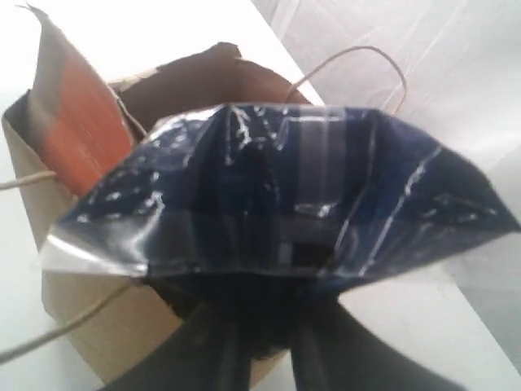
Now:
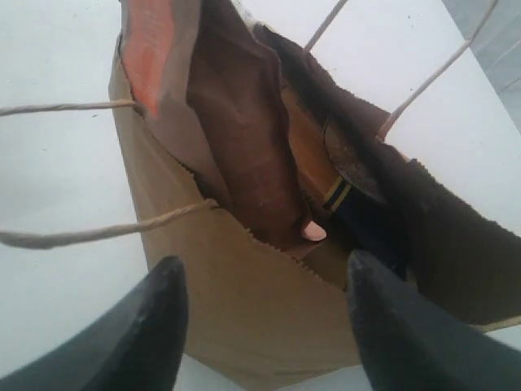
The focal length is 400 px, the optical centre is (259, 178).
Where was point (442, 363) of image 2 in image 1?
on the gripper
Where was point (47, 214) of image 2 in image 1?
out of view
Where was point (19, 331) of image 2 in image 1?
out of view
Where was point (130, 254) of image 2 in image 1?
[33, 316]
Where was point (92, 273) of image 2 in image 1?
out of view
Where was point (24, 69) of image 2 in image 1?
out of view
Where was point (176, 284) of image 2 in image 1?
on the gripper
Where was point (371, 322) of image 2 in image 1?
on the gripper
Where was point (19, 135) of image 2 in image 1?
out of view
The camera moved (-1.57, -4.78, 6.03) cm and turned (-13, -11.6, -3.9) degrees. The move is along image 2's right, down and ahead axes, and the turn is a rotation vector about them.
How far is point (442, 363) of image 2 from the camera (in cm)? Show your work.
Match in image 1: it moves with the camera, so can't triangulate
Estimated depth ≈ 6.4 cm
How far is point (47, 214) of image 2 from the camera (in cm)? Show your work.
Match in image 1: out of view, so can't triangulate
Estimated depth ≈ 38.7 cm
